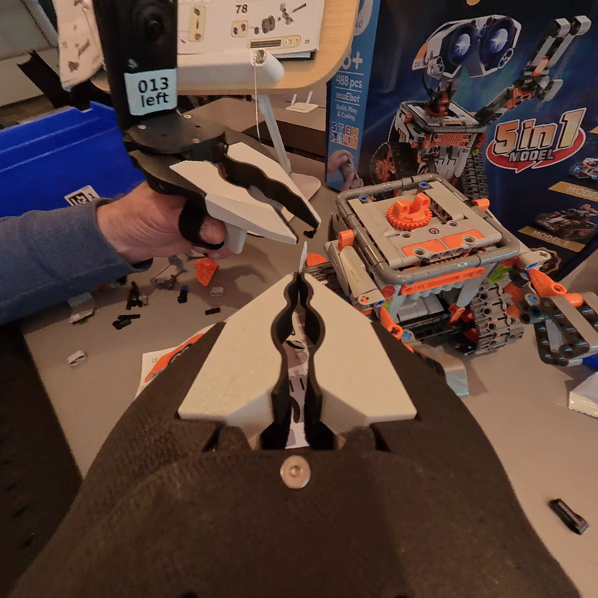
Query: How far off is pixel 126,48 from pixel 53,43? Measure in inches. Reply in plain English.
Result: Roughly 293.7 in in a straight line.
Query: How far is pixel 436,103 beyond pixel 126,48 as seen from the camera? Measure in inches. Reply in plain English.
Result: About 3.4 in further away.
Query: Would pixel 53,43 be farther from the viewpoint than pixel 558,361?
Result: Yes.
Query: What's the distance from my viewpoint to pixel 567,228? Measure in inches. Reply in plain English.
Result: Its depth is about 8.7 in.
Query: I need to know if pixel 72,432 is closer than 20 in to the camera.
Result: Yes.
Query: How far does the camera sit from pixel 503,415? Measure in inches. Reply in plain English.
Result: It's roughly 7.6 in from the lens.
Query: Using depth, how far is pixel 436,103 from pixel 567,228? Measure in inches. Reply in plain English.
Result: 6.5 in or so.
